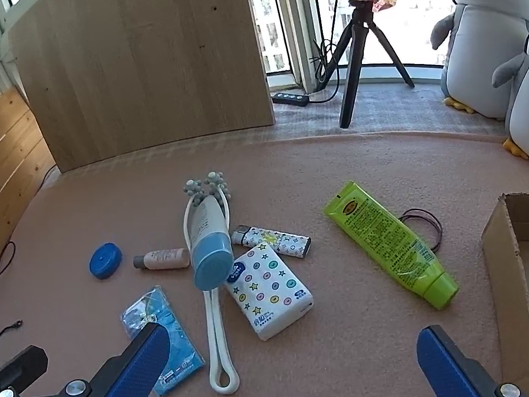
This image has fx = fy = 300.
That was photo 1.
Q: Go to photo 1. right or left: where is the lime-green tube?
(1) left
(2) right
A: 2
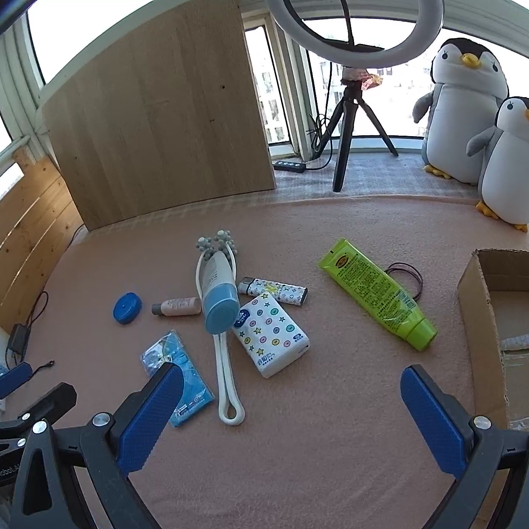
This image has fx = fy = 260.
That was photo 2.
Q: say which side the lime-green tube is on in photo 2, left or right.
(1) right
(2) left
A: 1
